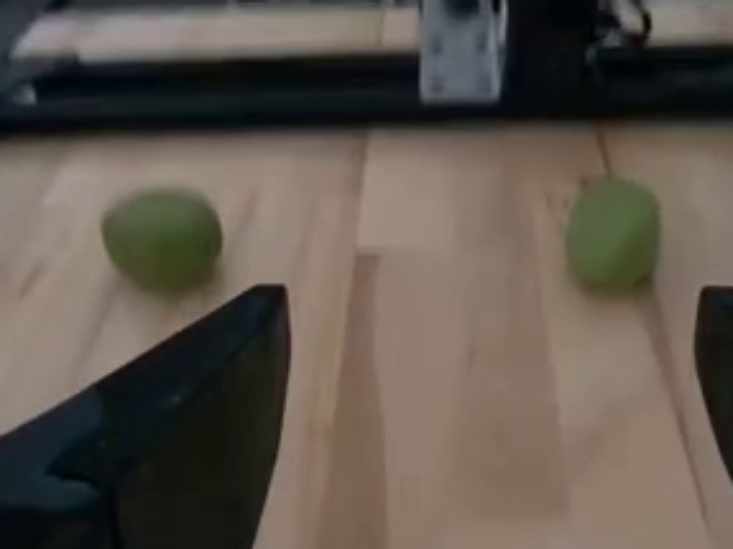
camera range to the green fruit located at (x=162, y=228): 15 inches
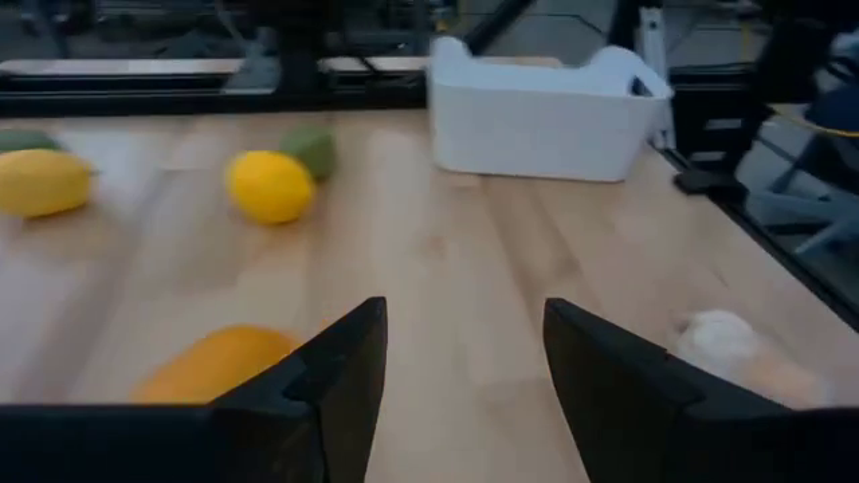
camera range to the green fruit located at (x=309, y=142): 14 inches
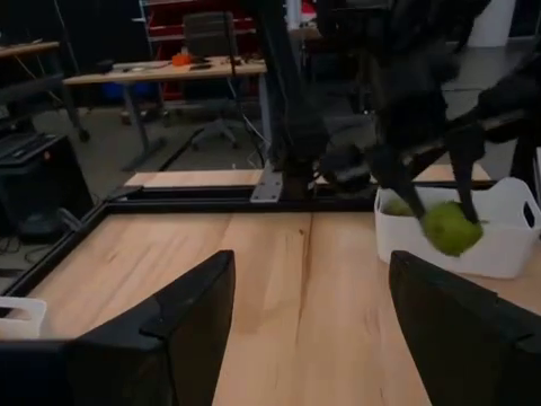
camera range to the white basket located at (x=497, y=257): 17 inches
